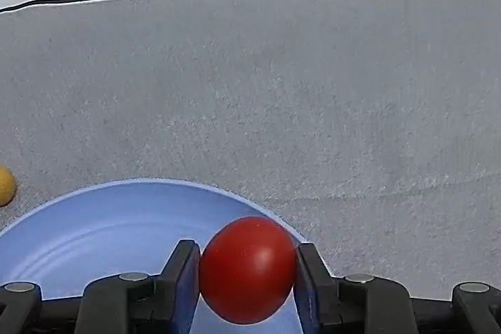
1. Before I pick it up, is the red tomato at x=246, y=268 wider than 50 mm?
No.
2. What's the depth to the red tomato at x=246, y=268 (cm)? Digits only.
13.3
